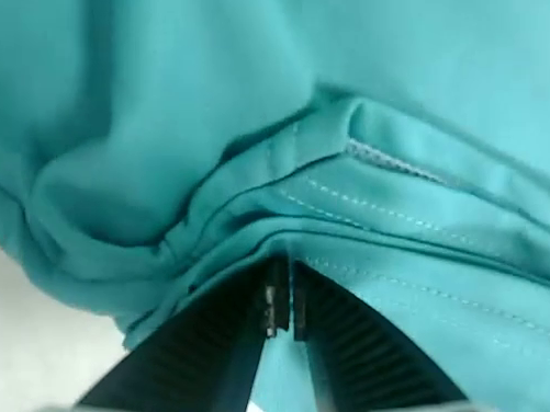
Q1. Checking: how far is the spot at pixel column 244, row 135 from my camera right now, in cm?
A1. 11.4 cm

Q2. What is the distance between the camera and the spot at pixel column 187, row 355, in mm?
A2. 96 mm

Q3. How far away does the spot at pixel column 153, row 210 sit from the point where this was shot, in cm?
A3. 12.0 cm

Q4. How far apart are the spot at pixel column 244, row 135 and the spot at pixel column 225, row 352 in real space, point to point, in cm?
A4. 4.8 cm

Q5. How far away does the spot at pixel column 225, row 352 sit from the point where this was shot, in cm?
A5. 9.7 cm

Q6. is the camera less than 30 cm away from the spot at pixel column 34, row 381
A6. Yes

